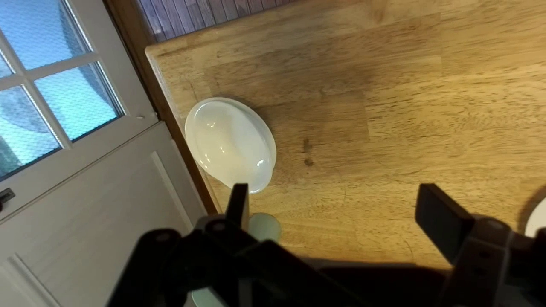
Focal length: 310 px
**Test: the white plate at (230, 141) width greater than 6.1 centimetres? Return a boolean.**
True

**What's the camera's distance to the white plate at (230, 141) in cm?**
Approx. 44.9 centimetres.

